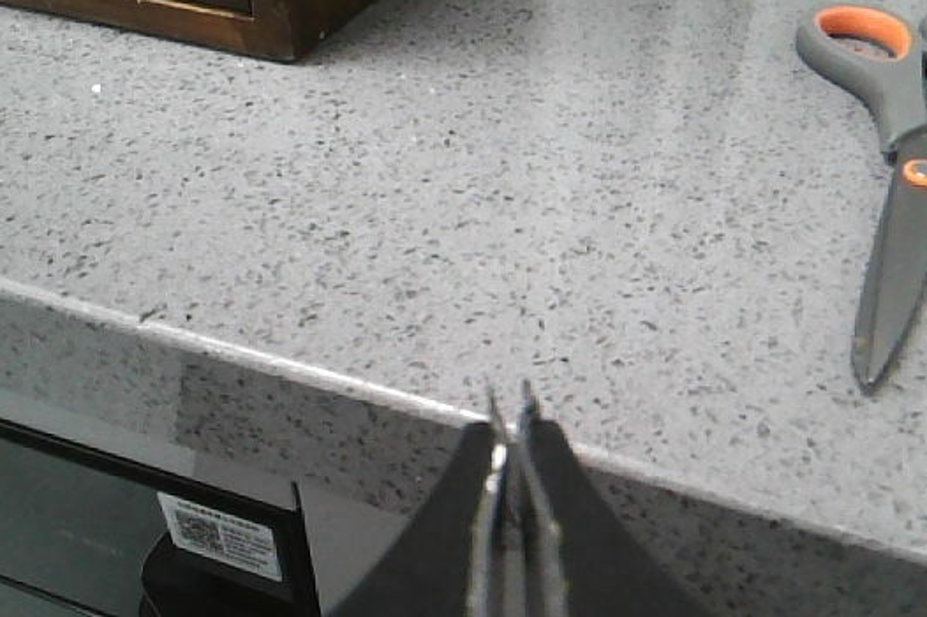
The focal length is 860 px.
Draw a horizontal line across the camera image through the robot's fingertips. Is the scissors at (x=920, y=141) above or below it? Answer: above
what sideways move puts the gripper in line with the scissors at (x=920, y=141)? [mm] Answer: right: 116 mm
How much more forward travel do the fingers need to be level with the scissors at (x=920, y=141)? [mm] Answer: 146 mm
